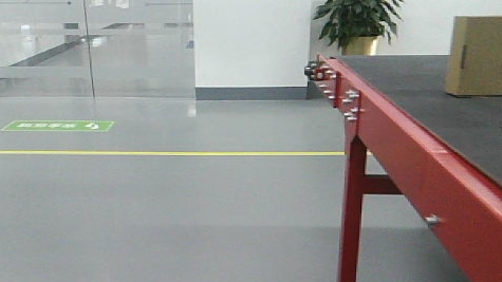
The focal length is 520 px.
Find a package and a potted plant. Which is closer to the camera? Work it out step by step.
Package: pixel (496, 55), depth ≈ 100.1 cm
Potted plant: pixel (356, 8), depth ≈ 389.9 cm
Comparison: 100.1 < 389.9
Closer to the camera: package
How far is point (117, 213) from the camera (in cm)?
230.8
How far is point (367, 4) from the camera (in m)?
3.881
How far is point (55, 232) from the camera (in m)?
2.144
